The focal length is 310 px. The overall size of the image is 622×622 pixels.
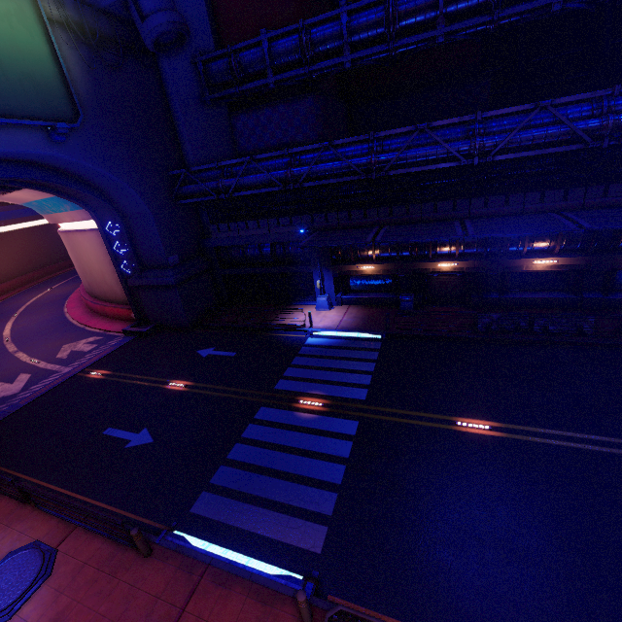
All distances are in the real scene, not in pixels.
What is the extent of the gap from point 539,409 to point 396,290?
11.1 m

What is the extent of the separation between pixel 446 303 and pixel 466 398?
9.16 m

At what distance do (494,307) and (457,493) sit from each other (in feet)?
43.8

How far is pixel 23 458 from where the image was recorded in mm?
13492

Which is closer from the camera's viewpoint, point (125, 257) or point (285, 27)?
point (285, 27)

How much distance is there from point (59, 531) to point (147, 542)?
3.63 m

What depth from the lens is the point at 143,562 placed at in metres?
8.77

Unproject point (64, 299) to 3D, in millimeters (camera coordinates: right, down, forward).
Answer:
(-28643, -1299, 36156)

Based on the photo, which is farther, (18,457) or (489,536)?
(18,457)

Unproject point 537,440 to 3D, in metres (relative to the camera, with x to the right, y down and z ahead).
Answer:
(7.82, 4.47, 10.72)

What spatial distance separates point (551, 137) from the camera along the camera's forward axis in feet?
46.1

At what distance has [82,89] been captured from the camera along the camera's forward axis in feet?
53.7

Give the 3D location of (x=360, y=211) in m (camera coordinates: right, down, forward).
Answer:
(3.10, -6.29, 19.64)

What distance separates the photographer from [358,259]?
22.1 metres

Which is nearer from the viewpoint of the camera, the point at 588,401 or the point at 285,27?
the point at 588,401

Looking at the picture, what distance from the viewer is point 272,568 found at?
8266 mm

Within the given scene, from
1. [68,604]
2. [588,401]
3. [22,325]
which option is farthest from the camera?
[22,325]

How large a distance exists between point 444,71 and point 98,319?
35.6 m

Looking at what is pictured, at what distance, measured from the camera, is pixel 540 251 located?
60.2ft

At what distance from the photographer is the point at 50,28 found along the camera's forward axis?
46.9 ft

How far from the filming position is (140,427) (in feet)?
46.8

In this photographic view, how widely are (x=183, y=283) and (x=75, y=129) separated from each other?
10.3 m

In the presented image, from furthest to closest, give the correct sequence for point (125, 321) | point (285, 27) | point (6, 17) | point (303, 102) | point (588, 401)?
point (125, 321), point (303, 102), point (285, 27), point (6, 17), point (588, 401)
